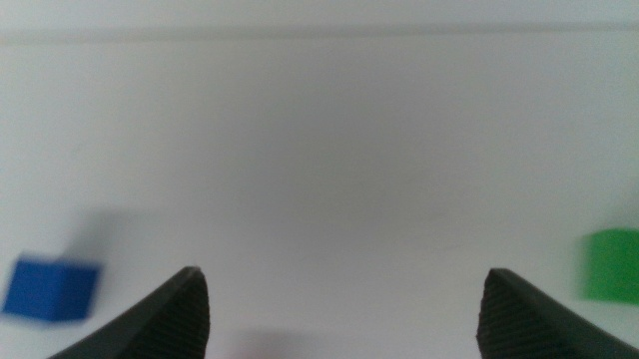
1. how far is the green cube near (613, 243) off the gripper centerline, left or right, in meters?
Looks like 0.213 meters to the right.
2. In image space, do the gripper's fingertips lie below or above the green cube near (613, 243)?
In the image, the gripper's fingertips are below the green cube near (613, 243).
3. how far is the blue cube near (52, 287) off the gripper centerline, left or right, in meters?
Looks like 0.235 meters to the left.
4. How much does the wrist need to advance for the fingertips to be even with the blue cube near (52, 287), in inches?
The blue cube near (52, 287) is 9.0 inches ahead.
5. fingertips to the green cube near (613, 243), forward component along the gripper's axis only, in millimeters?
204 millimeters or so.
